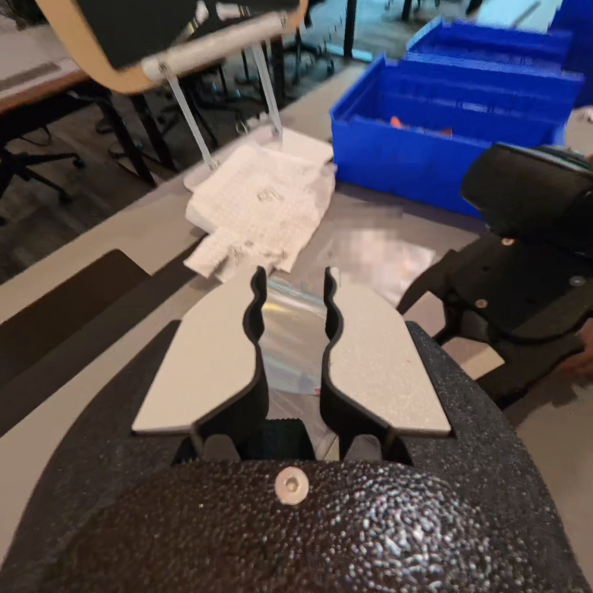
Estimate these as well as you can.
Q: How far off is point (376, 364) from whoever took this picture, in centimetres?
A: It's about 7.7 cm away.
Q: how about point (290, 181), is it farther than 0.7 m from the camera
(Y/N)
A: N
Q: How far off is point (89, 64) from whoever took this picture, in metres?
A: It's 0.290 m away.
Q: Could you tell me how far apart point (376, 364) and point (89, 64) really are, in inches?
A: They're about 16.3 in apart.
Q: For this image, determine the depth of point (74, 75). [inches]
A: The camera is 42.6 in from point (74, 75).
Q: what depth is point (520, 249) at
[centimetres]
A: It's about 16.5 cm away.
